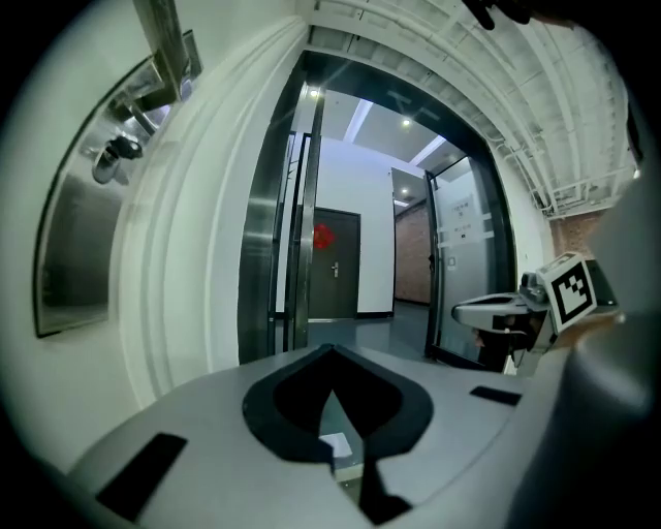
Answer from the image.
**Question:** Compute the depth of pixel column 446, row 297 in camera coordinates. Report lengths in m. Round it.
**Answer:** Close to 1.24 metres.

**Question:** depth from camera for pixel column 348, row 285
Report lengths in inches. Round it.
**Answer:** Estimated at 113 inches.

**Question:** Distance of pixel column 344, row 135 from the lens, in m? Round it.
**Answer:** Looks like 2.85 metres.

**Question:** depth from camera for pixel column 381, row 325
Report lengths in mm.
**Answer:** That's 2390 millimetres.

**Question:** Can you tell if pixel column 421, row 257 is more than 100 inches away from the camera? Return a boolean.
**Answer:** True

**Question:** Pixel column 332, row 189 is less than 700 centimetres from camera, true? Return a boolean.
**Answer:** True

